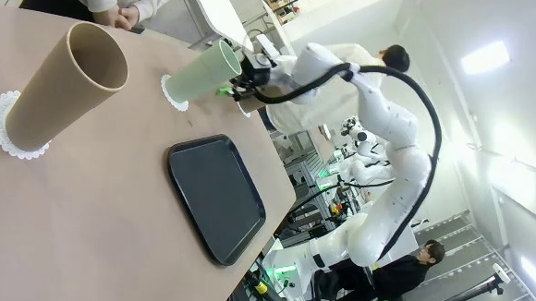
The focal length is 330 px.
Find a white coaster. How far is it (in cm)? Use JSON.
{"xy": [1, 107], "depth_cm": 30.2}
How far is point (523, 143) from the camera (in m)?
2.680
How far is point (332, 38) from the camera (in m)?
4.262
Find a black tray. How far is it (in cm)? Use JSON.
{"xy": [211, 179], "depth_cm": 73.5}
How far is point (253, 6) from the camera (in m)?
3.669
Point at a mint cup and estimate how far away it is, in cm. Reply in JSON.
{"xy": [217, 66], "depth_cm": 67.8}
